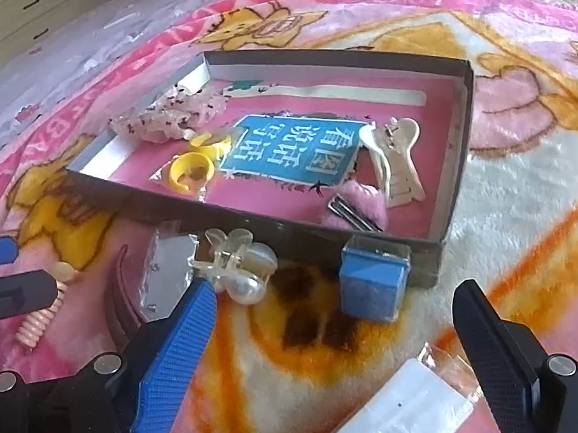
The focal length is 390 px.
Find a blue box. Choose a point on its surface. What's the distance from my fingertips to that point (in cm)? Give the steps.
Where the fingertips would meet: pixel (337, 294), depth ≈ 12.9 cm
Blue box: pixel (374, 284), depth ≈ 17.5 cm
Forward = object depth − fingertip depth = 17.5 − 12.9 = 4.6 cm
Right of the fingertips ≈ 1.8 cm
Down from the fingertips ≈ 0.8 cm
Straight-line distance = √(forward² + right² + down²) = √(4.6² + 1.8² + 0.8²) = 5.0 cm
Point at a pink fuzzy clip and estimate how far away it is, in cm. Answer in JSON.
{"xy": [360, 203], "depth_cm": 22.0}
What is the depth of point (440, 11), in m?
0.569
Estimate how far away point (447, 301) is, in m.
0.200
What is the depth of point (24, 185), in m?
0.324
